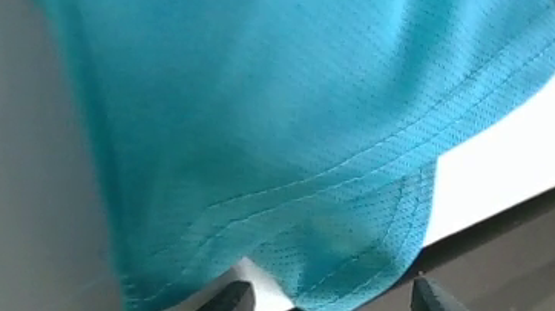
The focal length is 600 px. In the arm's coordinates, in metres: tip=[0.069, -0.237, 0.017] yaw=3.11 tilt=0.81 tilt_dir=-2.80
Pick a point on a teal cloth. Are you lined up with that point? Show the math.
Teal cloth: at (288, 23)
Where the gripper would land, going straight down: (312, 271)
Offset right in the image ≈ -0.001 m
Offset up in the image ≈ 0.062 m
Image right, in the arm's axes = (cos(yaw), sin(yaw)) = (cos(3.11), sin(3.11)) = (-1.000, 0.032)
Image up, in the arm's axes = (-sin(yaw), cos(yaw)) = (-0.032, -1.000)
Move = offset right · image right + offset up · image up = -0.001 · (-1.000, 0.032) + 0.062 · (-0.032, -1.000) = (-0.001, -0.062) m
Target = tip + move = (0.069, -0.237) + (-0.001, -0.062) = (0.068, -0.299) m
Distance to move = √((-0.001)² + (-0.062)²) = 0.062 m
Lined up (within 0.02 m)? 0.062 ≥ 0.02, so no
